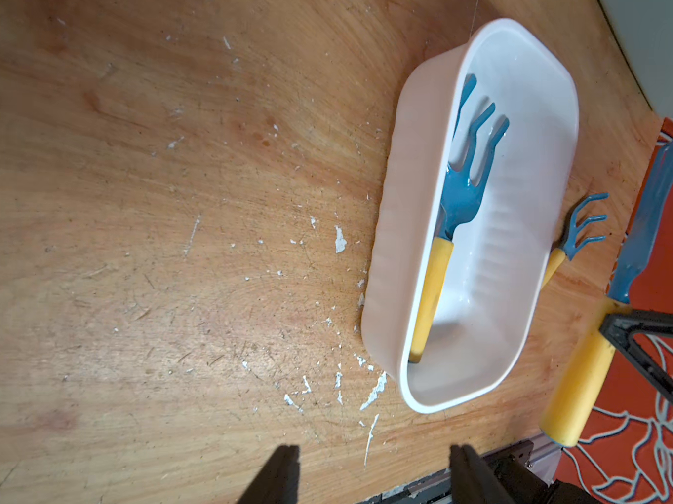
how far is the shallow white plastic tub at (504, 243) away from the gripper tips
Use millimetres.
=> approximately 269 millimetres
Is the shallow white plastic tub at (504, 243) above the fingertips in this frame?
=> yes
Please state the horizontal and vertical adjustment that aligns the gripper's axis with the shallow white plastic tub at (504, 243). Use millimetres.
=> right by 129 millimetres, down by 33 millimetres
